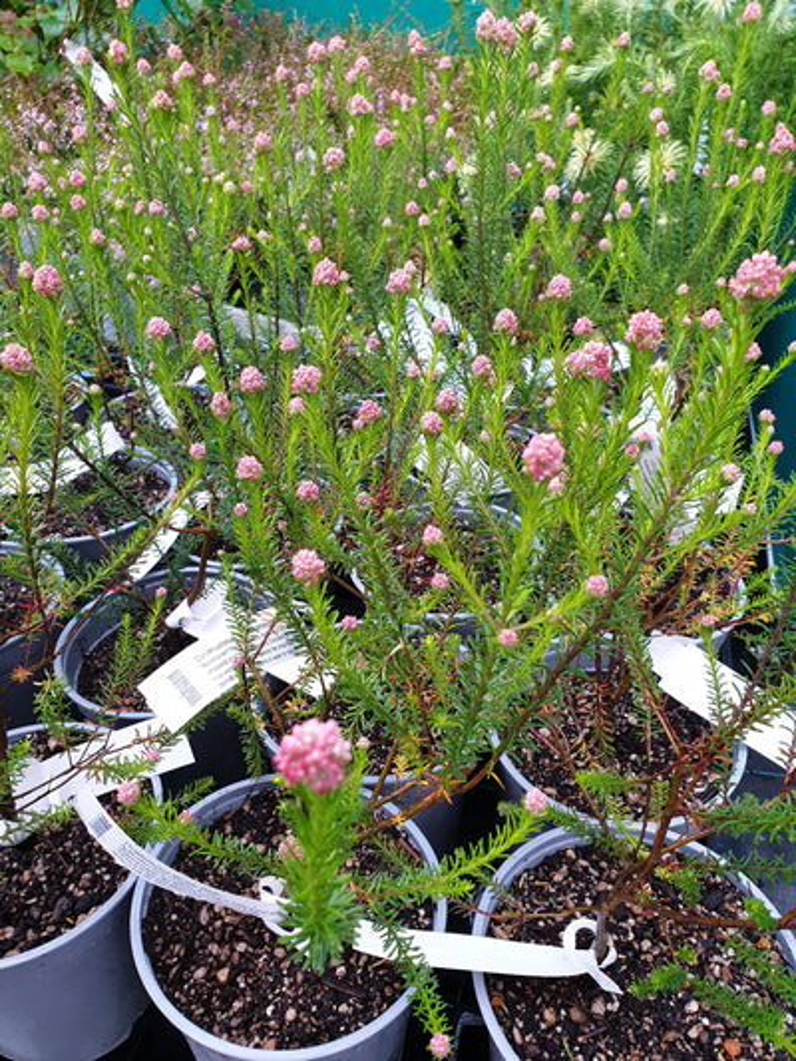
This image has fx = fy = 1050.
For the plant pot rim at (198,1030), the width is 5 inches.
In real life, the plant tag stake at (367,932) is about 11 inches long.
The plant pot rim at (198,1030) has a depth from the camera of 20 inches.
The direct distance between the plant pot rim at (198,1030) and the plant tag stake at (367,932) works out to 4 inches.
